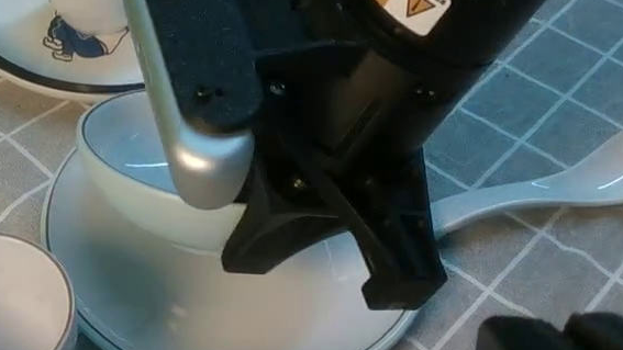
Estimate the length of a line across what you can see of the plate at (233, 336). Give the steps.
True span ≈ 15.7 cm
Edges: (46, 247), (388, 348)
Span in the image = √((388 - 46)² + (348 - 247)²) = 357 px
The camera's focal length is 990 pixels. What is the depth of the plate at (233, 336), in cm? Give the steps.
Distance = focal length × true span / span in the image = 990 × 15.7 / 357 = 43.5 cm
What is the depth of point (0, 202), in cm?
49.5
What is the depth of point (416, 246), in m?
0.33
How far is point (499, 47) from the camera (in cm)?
30.1
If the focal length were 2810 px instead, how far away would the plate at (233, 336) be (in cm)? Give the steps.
Distance = focal length × true span / span in the image = 2810 × 15.7 / 357 = 123.6 cm
